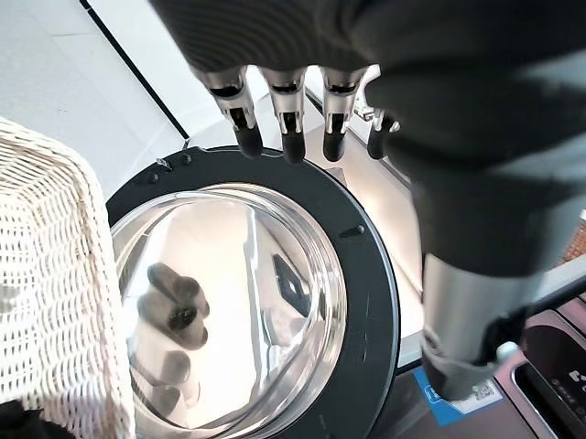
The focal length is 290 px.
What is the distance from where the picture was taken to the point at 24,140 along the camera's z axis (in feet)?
0.801

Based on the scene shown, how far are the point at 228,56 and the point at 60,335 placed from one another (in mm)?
284

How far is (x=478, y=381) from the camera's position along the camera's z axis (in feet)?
0.268

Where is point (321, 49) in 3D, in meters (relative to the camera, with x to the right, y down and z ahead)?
(0.005, -0.046, 0.072)

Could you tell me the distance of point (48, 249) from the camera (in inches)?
10.49

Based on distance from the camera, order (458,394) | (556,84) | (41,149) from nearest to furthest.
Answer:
1. (556,84)
2. (458,394)
3. (41,149)

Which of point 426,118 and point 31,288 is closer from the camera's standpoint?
point 426,118

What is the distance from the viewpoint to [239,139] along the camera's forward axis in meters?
0.162

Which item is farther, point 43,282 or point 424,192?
point 43,282

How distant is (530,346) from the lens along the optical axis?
14.42 inches

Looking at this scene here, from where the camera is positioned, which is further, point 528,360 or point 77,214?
point 528,360

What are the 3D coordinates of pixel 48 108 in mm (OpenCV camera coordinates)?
(-592, -296, 678)

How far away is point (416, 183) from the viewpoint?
0.213ft

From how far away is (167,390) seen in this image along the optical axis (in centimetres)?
28.8

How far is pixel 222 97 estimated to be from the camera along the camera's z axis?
123 millimetres

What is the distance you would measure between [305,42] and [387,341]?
0.271 meters

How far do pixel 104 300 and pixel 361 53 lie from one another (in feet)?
0.922

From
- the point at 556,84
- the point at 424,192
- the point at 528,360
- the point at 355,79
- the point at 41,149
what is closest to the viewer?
the point at 556,84

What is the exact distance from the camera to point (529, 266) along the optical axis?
0.199ft

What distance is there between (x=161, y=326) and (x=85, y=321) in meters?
0.077

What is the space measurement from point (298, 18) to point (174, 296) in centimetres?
32.6

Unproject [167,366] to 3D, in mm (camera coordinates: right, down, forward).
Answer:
(-136, 136, 296)

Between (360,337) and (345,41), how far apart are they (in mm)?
275
